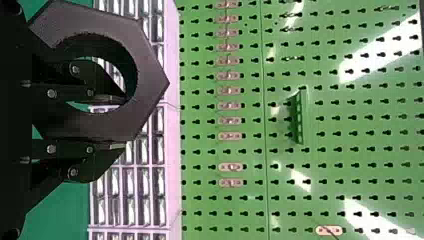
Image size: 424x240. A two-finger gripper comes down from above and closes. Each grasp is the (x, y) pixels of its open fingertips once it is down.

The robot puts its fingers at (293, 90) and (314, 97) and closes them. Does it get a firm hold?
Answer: No

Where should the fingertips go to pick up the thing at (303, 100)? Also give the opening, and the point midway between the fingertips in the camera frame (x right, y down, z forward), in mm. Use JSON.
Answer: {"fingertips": [[290, 111], [312, 124]], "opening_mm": 75, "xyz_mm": [265, -12, 647]}

